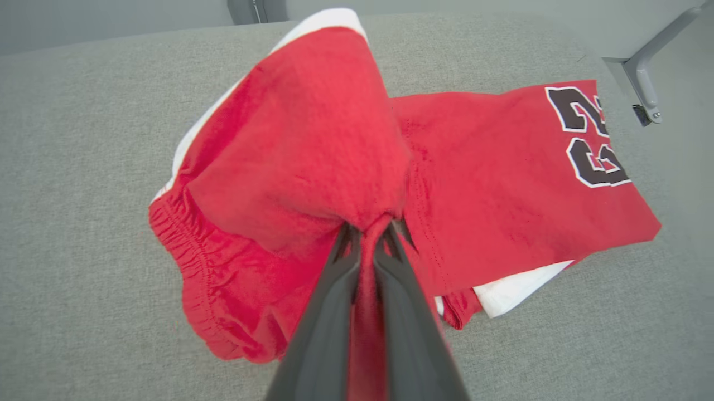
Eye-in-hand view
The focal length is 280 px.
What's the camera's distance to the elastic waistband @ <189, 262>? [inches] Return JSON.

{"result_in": 6.0}

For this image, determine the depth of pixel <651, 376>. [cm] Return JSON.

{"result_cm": 20.4}

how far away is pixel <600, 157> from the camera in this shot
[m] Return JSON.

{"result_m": 0.222}

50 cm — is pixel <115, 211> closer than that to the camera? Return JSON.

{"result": true}

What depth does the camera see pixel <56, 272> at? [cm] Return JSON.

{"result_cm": 18.8}

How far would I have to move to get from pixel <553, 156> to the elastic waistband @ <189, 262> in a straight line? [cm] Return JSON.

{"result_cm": 26.3}

